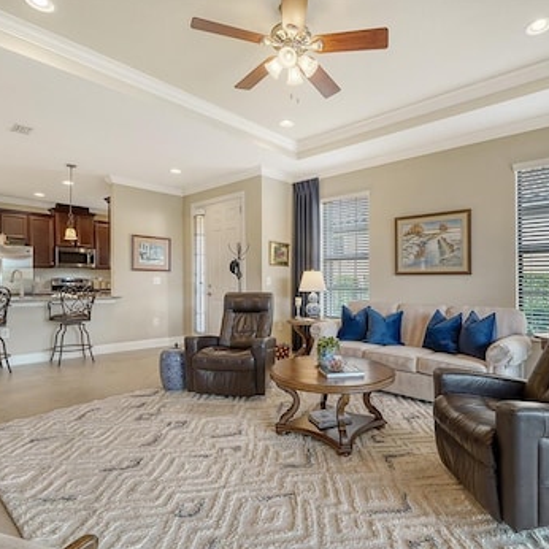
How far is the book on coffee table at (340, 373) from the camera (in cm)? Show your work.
Endpoints: (320, 373), (365, 371)
Real size ≈ 31.4 cm
Apparent size = √((365 - 320)² + (373 - 371)²) = 45 px
Focal length ≈ 400 px
Depth = focal length · real size / apparent size = 400 · 31.4 / 45 = 279.1 cm
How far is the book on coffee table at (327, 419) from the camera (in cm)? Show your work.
Endpoints: (308, 421), (350, 416)
Real size ≈ 30.9 cm
Apparent size = √((350 - 308)² + (421 - 416)²) = 42 px
Depth = focal length · real size / apparent size = 400 · 30.9 / 42 = 294.3 cm
